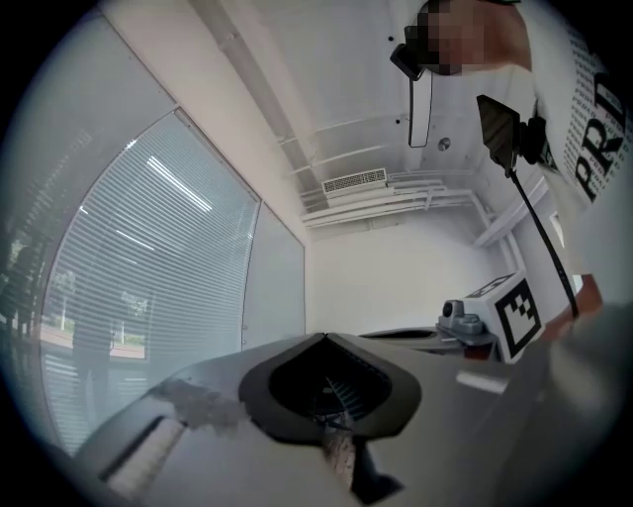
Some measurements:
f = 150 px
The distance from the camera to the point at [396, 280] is 2.32 m.
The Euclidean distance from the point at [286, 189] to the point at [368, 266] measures 1.83 m.
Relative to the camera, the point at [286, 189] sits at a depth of 2.12 m.
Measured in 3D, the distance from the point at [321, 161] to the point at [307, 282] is 1.93 m.
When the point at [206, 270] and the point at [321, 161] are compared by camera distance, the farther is the point at [321, 161].
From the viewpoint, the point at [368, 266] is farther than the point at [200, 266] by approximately 1.67 m.
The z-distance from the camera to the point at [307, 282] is 2.50 m.
